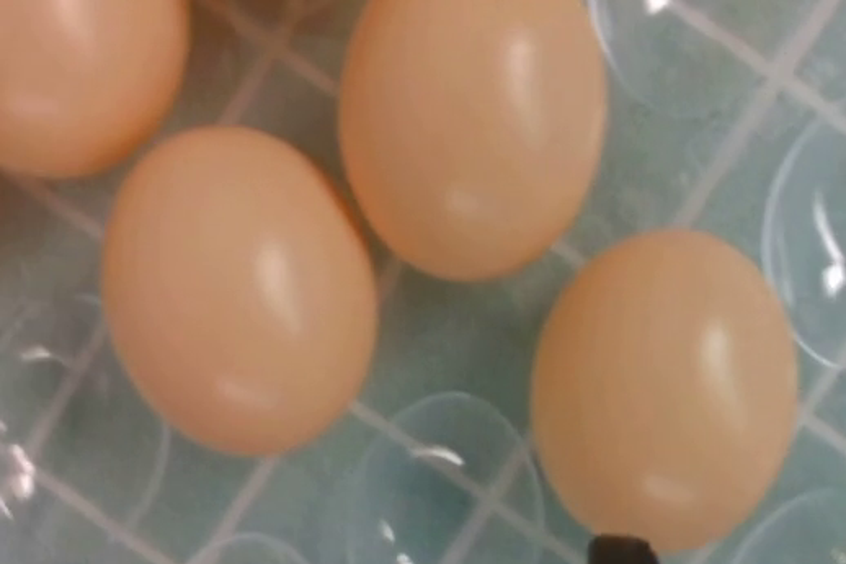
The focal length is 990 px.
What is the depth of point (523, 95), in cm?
15.7
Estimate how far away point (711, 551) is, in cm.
19.9
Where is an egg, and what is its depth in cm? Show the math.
Position in the image: (240, 293)
Opposite edges: (160, 145), (313, 437)
Size in pixels = sqrt((313 - 160)**2 + (437 - 145)**2) = 330 px
True size ~ 5.4 cm
Depth = focal length * true size / size in pixels = 990 * 5.4 / 330 = 16.2 cm
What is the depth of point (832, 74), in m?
0.186
